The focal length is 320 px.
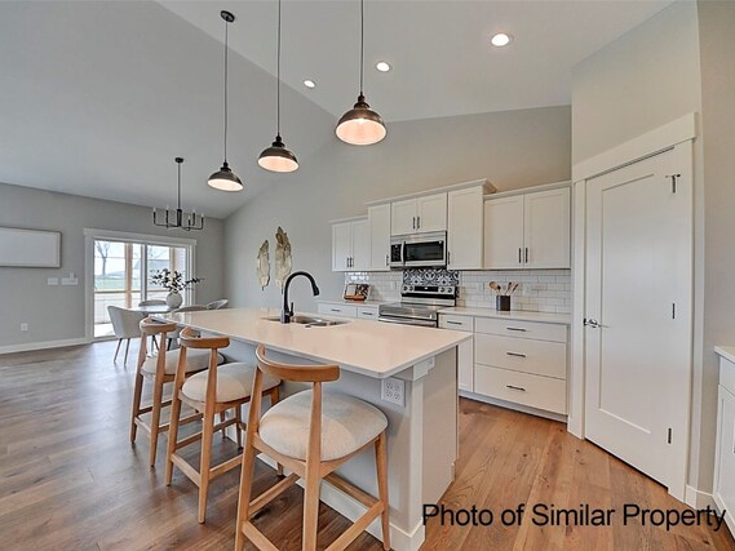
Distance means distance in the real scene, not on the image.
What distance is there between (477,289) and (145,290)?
6205mm

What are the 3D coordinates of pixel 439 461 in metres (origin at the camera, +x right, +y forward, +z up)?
(0.39, 1.77, -1.02)

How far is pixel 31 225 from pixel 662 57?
7.63 m

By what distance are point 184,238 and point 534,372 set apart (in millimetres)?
6841

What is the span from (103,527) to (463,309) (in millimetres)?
3255

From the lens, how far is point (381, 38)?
2637 millimetres

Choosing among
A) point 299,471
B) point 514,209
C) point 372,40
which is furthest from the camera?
point 514,209

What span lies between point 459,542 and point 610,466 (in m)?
1.33

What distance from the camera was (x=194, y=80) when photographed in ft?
11.7

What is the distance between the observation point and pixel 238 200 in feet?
21.8

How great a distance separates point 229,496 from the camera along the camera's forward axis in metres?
1.74

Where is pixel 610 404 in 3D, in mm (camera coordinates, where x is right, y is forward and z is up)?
(1687, 2319, -902)

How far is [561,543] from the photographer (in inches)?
60.5

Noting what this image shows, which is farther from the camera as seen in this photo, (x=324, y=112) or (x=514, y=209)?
(x=324, y=112)

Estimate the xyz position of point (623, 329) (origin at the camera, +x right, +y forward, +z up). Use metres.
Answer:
(1.70, 2.23, -0.36)

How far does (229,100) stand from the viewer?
157 inches

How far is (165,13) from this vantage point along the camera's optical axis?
287 centimetres

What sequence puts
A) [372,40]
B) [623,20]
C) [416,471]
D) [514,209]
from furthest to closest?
1. [514,209]
2. [372,40]
3. [623,20]
4. [416,471]

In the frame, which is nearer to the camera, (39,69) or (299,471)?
(299,471)

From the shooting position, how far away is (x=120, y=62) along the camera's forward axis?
10.4 feet

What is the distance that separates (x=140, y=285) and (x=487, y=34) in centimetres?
687

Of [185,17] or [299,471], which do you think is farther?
[185,17]

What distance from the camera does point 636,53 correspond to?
220 cm
